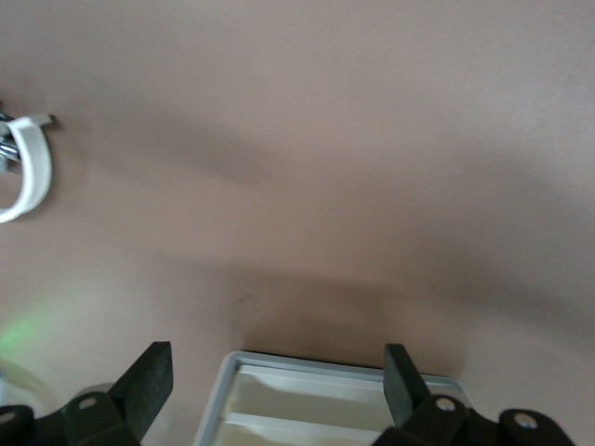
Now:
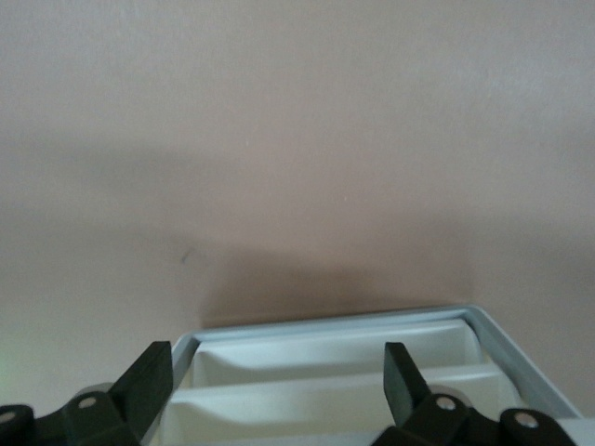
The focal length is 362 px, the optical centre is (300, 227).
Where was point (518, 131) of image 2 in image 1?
[538, 275]
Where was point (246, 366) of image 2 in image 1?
[276, 389]
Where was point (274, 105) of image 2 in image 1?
[350, 210]
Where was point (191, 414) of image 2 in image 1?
[239, 433]
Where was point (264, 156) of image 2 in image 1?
[330, 244]
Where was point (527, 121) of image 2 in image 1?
[547, 270]
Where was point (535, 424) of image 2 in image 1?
on the gripper
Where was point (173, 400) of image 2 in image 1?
[228, 422]
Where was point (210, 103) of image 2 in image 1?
[297, 195]
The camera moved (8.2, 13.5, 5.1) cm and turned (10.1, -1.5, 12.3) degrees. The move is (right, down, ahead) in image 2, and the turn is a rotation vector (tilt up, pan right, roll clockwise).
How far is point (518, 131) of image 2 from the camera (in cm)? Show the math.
Same point in image 1: (538, 275)
Lens distortion: small
With the camera's turn undone = (538, 275) rotated by (-10.1, 1.5, -12.3) degrees = (571, 287)
Parallax in y = 287 - 131 = 156 px
Pixels from centre = 287 - 227 = 60 px
Depth = (focal length × move down - pixels from centre × move ahead) / parallax = (362 × 13.5 - 60 × 5.1) / 156 = (4887 - 306) / 156 = 4581 / 156 = 29.4 cm
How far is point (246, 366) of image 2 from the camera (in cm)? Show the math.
Same point in image 1: (276, 389)
Lens distortion: small
With the camera's turn undone = (276, 389) rotated by (-10.1, 1.5, -12.3) degrees = (329, 473)
Parallax in y = 473 - 366 = 107 px
Pixels from centre = 473 - 227 = 246 px
Depth = (focal length × move down - pixels from centre × move ahead) / parallax = (362 × 13.5 - 246 × 5.1) / 107 = (4887 - 1254.6) / 107 = 3632.4 / 107 = 33.9 cm
